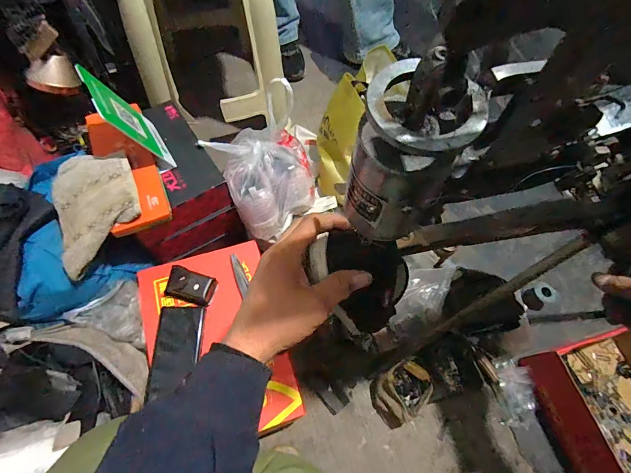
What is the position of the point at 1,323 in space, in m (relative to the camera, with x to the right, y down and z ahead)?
(-0.485, 0.135, 0.540)

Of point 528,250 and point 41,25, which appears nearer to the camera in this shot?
point 41,25

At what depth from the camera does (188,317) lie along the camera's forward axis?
0.59 metres

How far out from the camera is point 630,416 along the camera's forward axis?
666 millimetres

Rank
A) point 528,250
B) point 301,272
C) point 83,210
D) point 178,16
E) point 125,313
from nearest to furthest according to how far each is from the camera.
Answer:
point 301,272
point 83,210
point 125,313
point 528,250
point 178,16

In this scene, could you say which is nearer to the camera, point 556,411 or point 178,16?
point 556,411

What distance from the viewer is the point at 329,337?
0.70 metres

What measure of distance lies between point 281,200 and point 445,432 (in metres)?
0.53

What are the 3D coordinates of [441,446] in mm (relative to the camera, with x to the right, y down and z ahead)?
(234, 390, 648)

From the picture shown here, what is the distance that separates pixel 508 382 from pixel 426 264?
28.4cm

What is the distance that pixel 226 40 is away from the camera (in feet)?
3.09

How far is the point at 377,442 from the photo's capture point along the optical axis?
0.64 m

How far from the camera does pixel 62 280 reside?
51.6 cm

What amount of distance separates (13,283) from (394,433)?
66.6 cm

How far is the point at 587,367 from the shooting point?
0.71 meters

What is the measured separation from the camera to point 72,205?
50.9cm

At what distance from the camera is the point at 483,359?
0.70m

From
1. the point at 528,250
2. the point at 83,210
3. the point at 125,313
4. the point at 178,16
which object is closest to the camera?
the point at 83,210

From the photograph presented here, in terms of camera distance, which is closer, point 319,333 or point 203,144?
point 203,144

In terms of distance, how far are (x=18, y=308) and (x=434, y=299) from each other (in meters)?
0.67

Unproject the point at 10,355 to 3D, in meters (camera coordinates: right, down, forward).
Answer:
(-0.469, 0.182, 0.538)

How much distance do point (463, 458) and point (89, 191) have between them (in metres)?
0.78

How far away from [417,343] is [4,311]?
67.1 centimetres
